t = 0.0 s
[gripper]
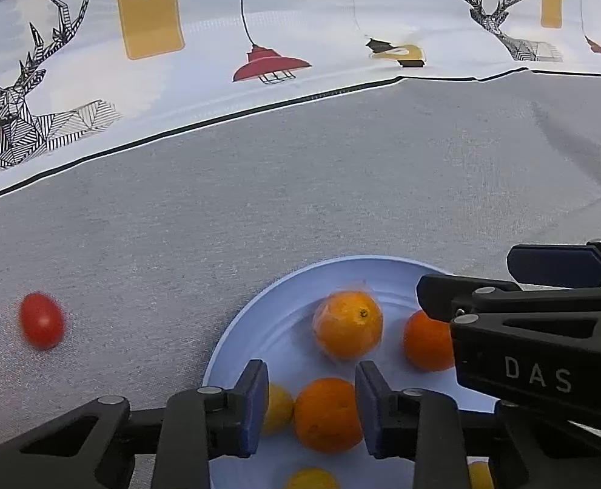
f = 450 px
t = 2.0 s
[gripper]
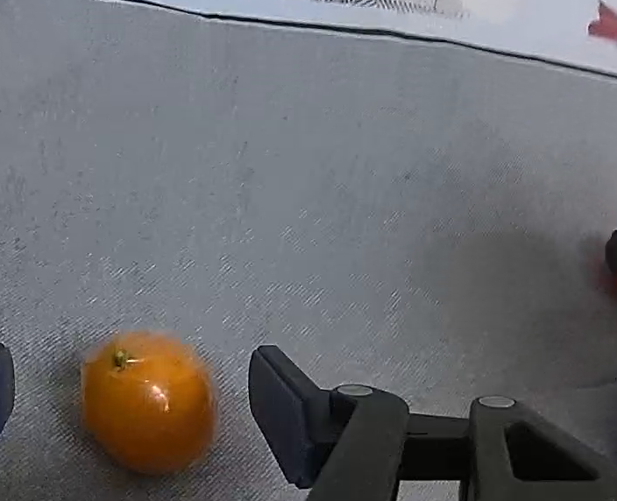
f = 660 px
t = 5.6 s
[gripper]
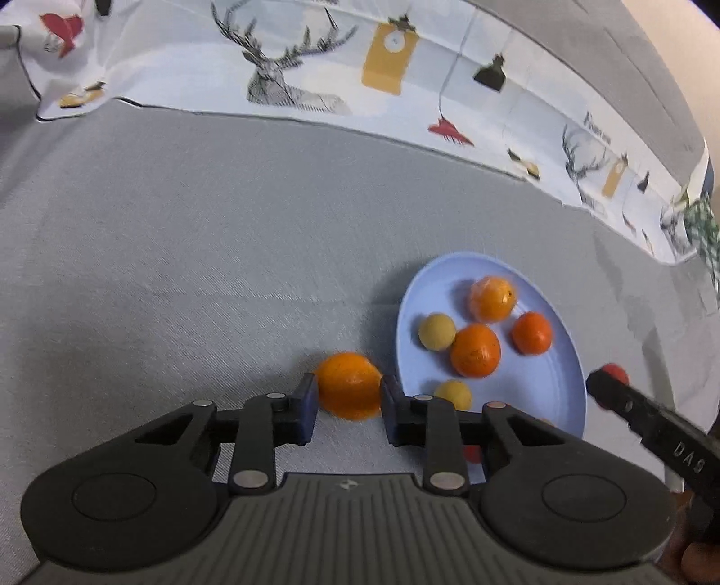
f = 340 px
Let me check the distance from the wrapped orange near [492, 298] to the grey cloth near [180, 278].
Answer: 22.7 centimetres
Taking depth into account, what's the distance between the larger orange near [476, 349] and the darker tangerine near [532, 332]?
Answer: 7.7 centimetres
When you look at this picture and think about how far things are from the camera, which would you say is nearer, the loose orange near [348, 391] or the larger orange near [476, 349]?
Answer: The loose orange
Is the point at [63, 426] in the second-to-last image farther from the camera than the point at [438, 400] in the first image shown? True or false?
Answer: True
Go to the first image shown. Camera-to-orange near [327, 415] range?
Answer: 19.8 centimetres
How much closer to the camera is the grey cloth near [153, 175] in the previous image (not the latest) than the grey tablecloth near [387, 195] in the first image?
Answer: 9.4 centimetres
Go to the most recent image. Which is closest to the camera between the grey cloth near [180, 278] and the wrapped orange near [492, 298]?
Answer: The grey cloth
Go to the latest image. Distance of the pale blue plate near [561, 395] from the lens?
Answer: 25.4 centimetres
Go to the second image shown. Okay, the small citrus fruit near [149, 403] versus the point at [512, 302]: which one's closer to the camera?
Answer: The small citrus fruit near [149, 403]
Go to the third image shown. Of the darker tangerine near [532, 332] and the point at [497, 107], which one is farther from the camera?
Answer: The point at [497, 107]
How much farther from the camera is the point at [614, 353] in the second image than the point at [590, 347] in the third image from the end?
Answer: 17.7 centimetres
